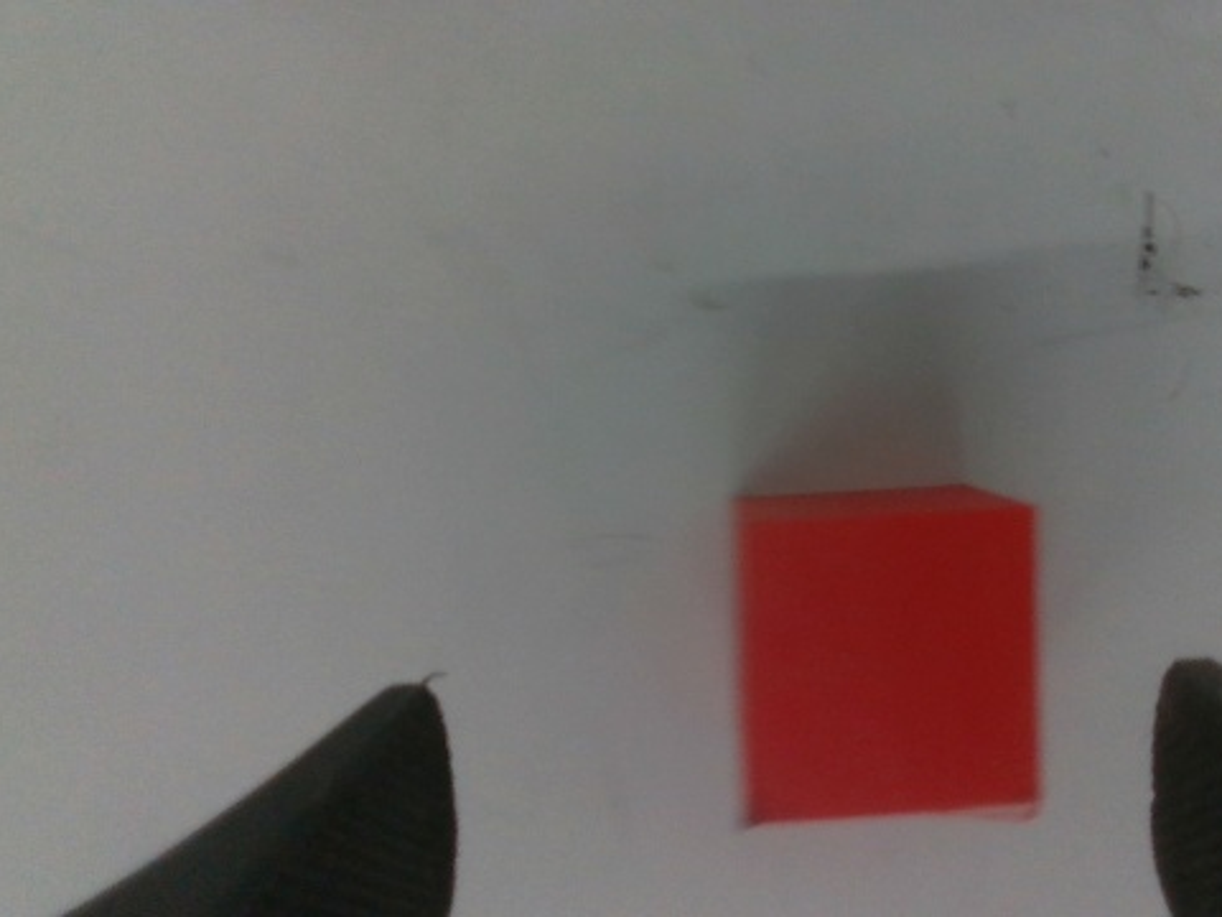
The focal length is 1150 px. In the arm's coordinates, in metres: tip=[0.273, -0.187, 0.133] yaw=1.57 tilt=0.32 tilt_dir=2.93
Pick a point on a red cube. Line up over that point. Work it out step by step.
Red cube: pixel (889, 658)
Going straight down, the gripper lands at: (778, 625)
Offset right in the picture: about 0.017 m
Offset up in the picture: about -0.006 m
Picture right, in the arm's axes = (cos(yaw), sin(yaw)) = (cos(1.57), sin(1.57)) = (0.001, 1.000)
Picture up, in the arm's axes = (-sin(yaw), cos(yaw)) = (-1.000, 0.001)
Move = offset right * picture right + offset up * picture up = 0.017 * (0.001, 1.000) + (-0.006) * (-1.000, 0.001) = (0.006, 0.017) m
Target = tip + move = (0.273, -0.187) + (0.006, 0.017) = (0.279, -0.170) m
Distance to move = sqrt(0.006^2 + 0.017^2) = 0.018 m
Lined up already (within 0.02 m)? 0.018 < 0.02, so yes
